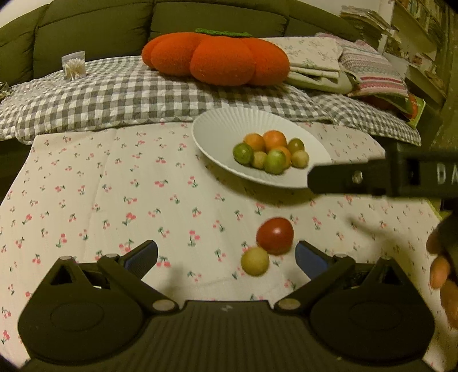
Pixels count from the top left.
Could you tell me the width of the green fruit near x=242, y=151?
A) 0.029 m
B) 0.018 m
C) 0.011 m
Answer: A
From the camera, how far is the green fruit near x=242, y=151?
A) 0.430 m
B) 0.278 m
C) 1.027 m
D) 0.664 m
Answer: B
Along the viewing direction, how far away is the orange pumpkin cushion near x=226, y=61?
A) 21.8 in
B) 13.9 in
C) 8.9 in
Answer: B
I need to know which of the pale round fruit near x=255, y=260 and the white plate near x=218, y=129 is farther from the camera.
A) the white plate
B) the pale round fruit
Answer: A
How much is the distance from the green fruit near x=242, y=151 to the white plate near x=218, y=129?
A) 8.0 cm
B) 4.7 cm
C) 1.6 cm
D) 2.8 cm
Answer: A
